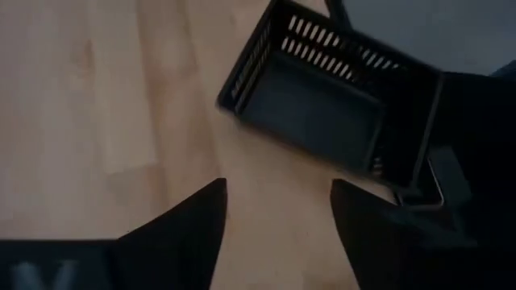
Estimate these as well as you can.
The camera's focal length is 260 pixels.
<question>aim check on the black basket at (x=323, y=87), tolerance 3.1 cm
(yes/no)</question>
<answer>No.</answer>
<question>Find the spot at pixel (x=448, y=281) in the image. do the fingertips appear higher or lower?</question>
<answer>Higher.</answer>
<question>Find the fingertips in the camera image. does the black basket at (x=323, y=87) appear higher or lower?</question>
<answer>Higher.</answer>
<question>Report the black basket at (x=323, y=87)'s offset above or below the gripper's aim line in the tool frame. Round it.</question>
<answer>Up: 2 cm.</answer>
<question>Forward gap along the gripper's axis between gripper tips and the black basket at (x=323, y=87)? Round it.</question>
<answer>18 cm.</answer>
